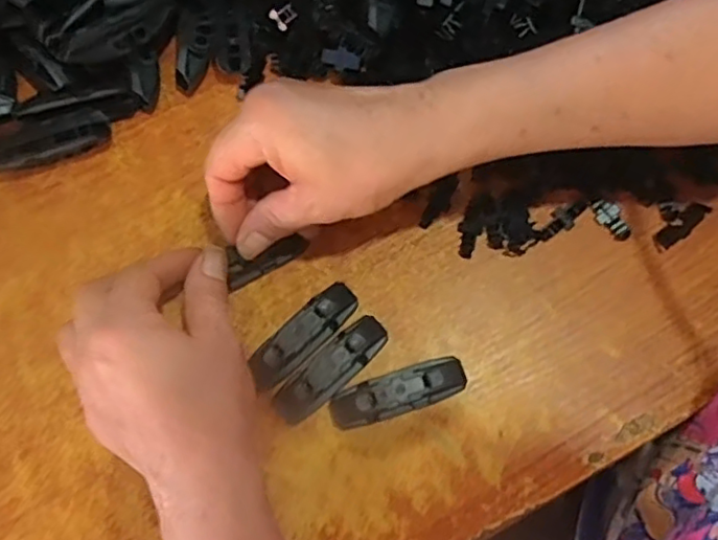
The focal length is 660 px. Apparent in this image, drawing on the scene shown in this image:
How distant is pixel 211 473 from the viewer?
0.283 meters

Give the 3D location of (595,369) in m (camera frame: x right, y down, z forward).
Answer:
(0.131, 0.056, 0.367)

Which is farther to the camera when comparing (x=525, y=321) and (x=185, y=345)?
(x=525, y=321)

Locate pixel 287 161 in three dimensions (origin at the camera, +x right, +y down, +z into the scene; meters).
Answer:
(-0.033, -0.050, 0.307)

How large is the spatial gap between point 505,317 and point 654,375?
87 millimetres

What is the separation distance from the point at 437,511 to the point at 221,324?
0.151m

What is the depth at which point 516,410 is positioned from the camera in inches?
14.28

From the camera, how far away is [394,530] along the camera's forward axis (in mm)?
346

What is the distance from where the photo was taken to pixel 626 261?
0.379 meters

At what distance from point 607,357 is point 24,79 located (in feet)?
1.295

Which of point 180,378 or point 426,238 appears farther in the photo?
point 426,238

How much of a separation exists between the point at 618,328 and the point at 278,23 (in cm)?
27.1

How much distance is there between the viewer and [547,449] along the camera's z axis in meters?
0.356

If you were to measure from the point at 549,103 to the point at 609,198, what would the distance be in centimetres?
12.1

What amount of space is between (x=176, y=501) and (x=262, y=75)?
0.257 meters

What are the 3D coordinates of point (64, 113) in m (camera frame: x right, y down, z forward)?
(-0.176, -0.093, 0.393)

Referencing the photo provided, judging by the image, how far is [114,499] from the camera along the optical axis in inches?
13.82

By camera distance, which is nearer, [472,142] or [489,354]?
[472,142]

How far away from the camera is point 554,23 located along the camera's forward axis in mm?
361

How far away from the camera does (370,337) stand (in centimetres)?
35.9

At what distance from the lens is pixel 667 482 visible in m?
0.323
